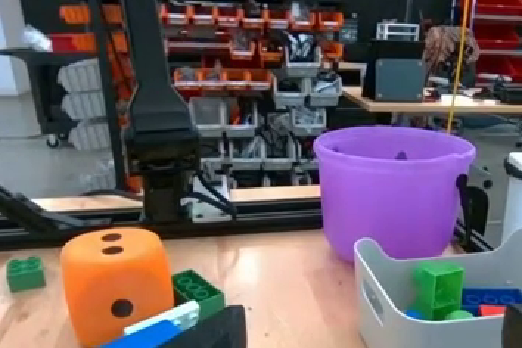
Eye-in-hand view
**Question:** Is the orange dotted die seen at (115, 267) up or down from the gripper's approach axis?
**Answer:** Down

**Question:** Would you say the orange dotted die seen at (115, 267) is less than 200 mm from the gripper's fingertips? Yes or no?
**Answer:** No

